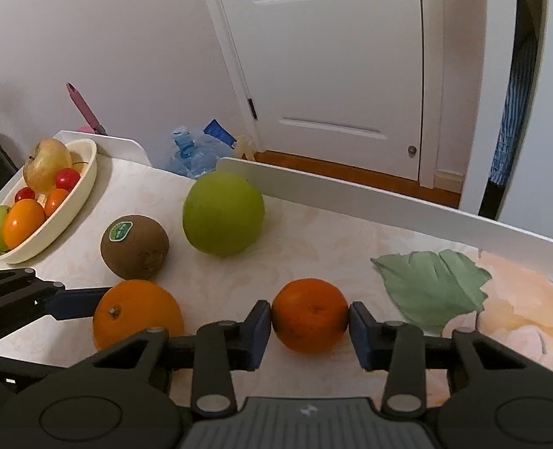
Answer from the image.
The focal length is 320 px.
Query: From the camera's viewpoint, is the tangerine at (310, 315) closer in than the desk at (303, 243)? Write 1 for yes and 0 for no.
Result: 1
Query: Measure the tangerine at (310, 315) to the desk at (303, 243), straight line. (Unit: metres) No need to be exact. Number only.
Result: 0.08
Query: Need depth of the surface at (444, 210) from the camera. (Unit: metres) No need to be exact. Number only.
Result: 0.16
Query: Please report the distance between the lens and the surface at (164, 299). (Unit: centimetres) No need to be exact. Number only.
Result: 17
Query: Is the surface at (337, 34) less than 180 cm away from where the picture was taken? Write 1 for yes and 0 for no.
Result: 1
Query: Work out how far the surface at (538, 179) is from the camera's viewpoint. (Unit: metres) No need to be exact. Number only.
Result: 0.18
